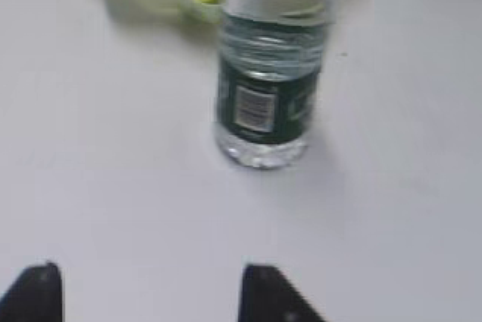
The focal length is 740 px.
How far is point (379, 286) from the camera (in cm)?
39.7
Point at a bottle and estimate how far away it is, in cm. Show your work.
Location: (275, 0)
Endpoints: (223, 18), (329, 25)
Span in the image = √((329 - 223)² + (25 - 18)²) = 106 px
Actual span ≈ 5.6 cm
Depth = focal length × actual span / span in the image = 740 × 5.6 / 106 = 39.1 cm
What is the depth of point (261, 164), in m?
0.45
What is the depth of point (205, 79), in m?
0.51
